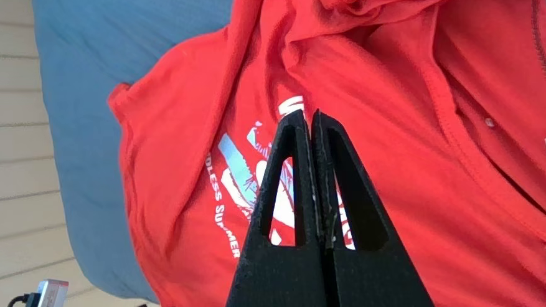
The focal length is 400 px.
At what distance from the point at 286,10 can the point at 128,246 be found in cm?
45.5

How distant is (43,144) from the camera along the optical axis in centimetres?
145.2

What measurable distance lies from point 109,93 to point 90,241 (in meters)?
0.28

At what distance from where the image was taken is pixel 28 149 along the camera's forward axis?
141.6cm

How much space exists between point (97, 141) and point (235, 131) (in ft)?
1.16

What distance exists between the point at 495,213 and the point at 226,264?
28.4 centimetres

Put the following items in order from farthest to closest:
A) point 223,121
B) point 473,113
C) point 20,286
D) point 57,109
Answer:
point 20,286
point 57,109
point 223,121
point 473,113

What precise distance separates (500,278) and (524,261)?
1.8 centimetres

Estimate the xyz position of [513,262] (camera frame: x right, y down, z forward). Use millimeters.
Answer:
(144, 66, 245)

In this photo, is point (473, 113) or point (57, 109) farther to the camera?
point (57, 109)

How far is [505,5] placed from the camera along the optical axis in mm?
228

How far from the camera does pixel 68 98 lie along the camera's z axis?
73.2 cm

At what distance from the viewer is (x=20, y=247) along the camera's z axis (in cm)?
135.5

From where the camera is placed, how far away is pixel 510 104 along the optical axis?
23.8cm

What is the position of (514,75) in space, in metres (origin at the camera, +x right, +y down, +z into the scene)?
(0.141, -0.046, 0.234)

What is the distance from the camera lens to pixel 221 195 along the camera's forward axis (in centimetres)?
43.7

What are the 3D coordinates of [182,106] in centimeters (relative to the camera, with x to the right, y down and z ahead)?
(-10.4, -5.3, 45.6)

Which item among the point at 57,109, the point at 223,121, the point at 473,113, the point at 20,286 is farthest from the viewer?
the point at 20,286

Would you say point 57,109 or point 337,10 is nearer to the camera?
point 337,10

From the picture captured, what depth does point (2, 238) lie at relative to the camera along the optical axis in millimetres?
1318

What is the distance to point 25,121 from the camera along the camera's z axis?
142.1 centimetres

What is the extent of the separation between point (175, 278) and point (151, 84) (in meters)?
0.25
